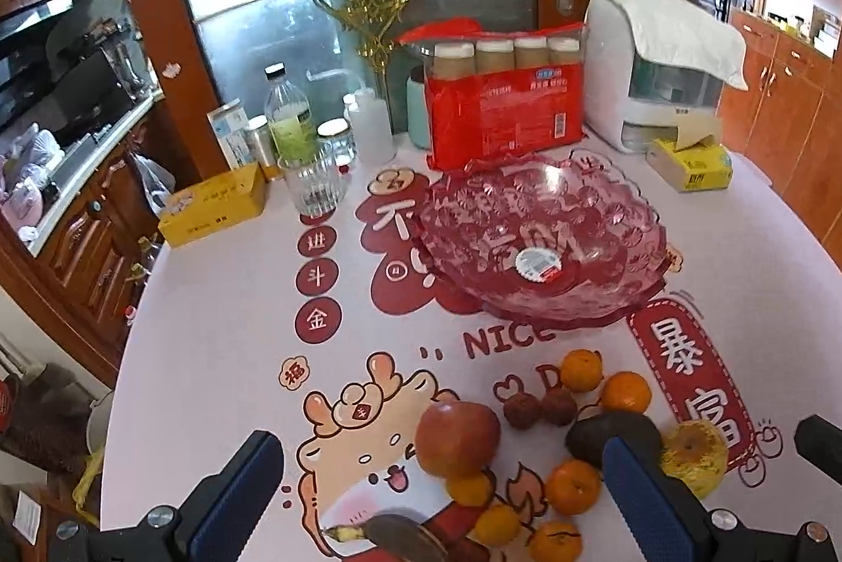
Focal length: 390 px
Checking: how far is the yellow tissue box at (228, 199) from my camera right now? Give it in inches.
20.1 inches
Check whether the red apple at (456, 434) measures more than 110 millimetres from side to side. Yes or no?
no
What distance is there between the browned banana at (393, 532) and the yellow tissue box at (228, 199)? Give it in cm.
51.6 centimetres
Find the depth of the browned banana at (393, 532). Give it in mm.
264 millimetres
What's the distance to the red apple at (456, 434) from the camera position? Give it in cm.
27.3 centimetres
